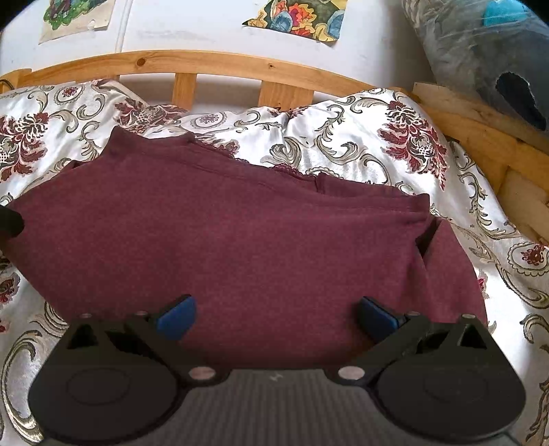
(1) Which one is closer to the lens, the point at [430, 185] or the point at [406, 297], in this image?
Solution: the point at [406, 297]
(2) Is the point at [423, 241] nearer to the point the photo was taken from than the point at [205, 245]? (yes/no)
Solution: no
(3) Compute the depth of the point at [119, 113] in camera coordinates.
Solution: roughly 15.5 inches
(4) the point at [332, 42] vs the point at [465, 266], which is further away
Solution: the point at [332, 42]
